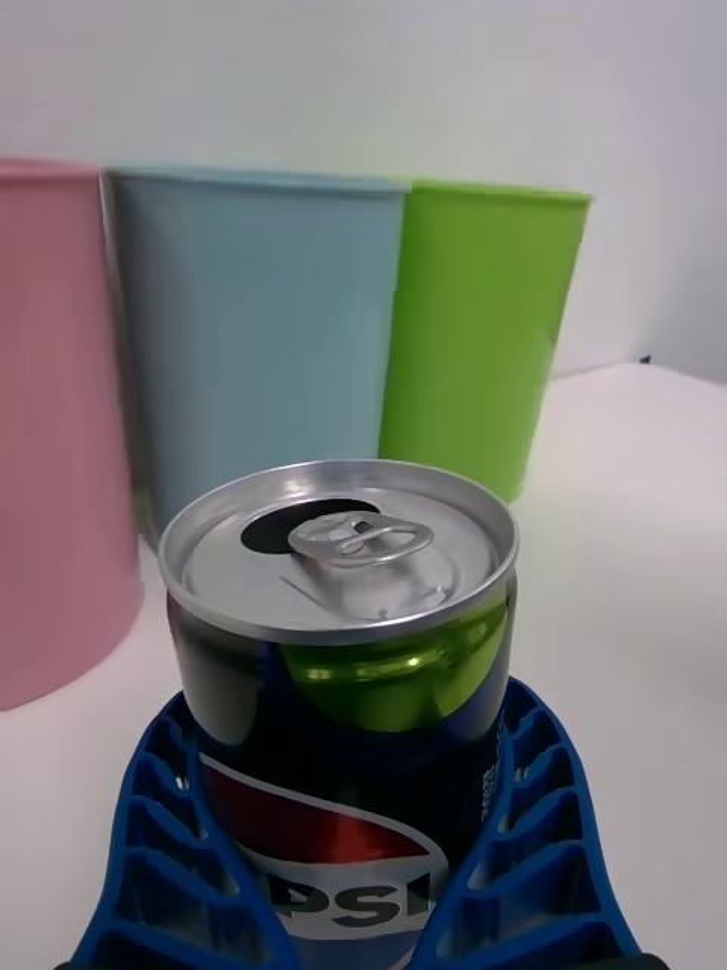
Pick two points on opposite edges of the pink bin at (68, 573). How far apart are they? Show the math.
Real size ≈ 22.5 cm
Edge pixels: (70, 165), (70, 679)
Size in the image = 679 − 165 = 514 px
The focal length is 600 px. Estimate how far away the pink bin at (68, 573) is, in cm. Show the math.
Distance from the camera = focal length × real size ÷ size in the image = 600 × 22.5 ÷ 514 = 26.3 cm
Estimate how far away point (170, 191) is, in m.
0.251
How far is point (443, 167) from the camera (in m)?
0.492
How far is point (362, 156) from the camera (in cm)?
44.5
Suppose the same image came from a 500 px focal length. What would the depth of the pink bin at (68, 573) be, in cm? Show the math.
Distance from the camera = focal length × real size ÷ size in the image = 500 × 22.5 ÷ 514 = 21.9 cm
